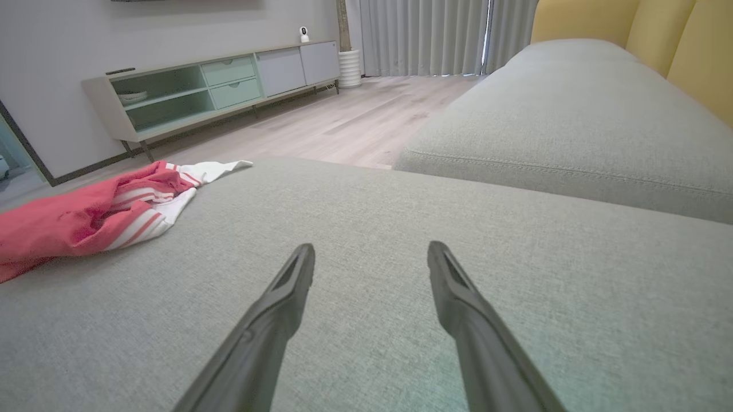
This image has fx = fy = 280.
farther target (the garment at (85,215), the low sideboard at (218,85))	the low sideboard
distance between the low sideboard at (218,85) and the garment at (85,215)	2.09 m
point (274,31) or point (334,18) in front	point (274,31)
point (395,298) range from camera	0.17 m
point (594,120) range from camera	0.45 m
